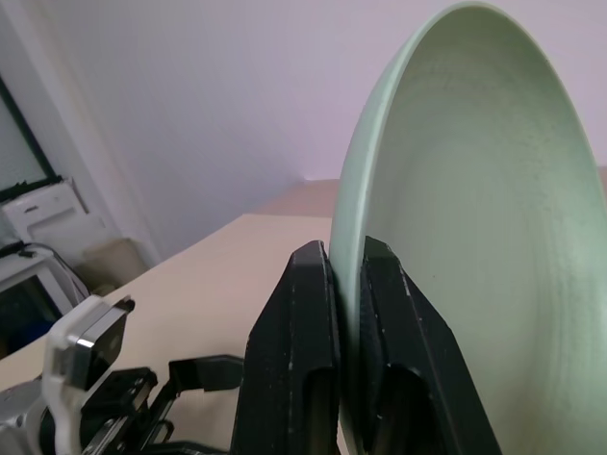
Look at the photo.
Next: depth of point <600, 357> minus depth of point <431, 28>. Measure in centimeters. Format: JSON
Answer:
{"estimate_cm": 6.1}
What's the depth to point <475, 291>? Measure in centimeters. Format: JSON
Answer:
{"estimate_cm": 15.2}
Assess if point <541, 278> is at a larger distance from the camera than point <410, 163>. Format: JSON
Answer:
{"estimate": true}
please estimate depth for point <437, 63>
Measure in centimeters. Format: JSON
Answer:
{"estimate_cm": 12.5}
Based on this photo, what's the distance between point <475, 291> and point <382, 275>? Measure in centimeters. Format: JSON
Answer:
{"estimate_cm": 10.0}
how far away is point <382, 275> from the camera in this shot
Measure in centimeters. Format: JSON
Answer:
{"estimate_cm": 7.0}
